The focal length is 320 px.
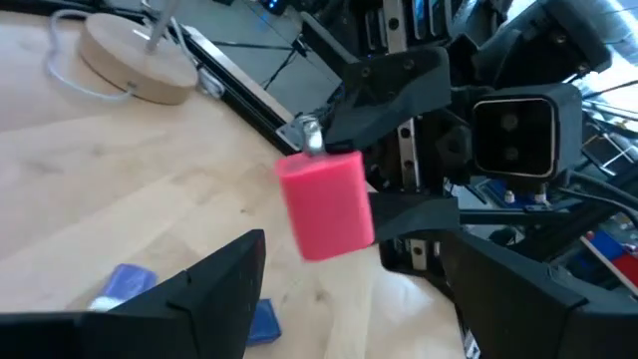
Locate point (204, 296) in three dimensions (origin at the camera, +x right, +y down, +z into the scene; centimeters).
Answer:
(-2.3, 2.3, 6.5)

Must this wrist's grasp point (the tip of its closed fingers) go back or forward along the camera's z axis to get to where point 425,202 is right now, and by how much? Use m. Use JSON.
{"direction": "forward", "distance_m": 0.065}

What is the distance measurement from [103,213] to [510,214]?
531mm

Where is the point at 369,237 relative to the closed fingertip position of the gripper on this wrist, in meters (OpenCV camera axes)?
(0.010, 0.004, 0.025)

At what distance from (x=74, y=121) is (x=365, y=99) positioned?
29.2 centimetres

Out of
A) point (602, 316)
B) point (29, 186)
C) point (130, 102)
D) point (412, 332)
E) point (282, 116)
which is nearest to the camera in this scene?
point (602, 316)

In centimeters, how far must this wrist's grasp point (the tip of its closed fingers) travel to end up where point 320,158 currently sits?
3.8

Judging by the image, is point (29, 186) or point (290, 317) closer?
point (29, 186)

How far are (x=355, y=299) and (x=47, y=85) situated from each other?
1.321ft

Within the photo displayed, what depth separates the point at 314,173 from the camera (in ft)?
0.401

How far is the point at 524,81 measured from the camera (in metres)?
0.214

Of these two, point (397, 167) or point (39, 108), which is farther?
point (39, 108)

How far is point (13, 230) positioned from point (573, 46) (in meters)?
0.377

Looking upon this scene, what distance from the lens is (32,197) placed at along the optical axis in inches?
9.13

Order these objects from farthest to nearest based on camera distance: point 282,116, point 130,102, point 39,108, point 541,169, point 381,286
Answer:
point 282,116 > point 381,286 > point 130,102 > point 39,108 > point 541,169

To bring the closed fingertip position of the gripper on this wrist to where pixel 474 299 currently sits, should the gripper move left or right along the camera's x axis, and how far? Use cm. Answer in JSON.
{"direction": "right", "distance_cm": 3.1}

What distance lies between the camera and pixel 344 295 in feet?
1.278

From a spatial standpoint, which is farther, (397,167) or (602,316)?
(397,167)

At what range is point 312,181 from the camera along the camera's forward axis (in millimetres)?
123

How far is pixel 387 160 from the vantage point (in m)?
0.208

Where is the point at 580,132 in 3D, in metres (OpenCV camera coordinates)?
(0.145, -0.028, 0.179)

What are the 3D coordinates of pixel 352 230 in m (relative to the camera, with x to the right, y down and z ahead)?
(0.012, 0.020, 0.132)

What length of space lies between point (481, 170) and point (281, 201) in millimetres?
293

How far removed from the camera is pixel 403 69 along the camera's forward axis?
0.165 m

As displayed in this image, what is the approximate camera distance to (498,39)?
220 millimetres

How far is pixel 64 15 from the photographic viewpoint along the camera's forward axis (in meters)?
0.397

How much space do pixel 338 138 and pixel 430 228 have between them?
0.080 metres
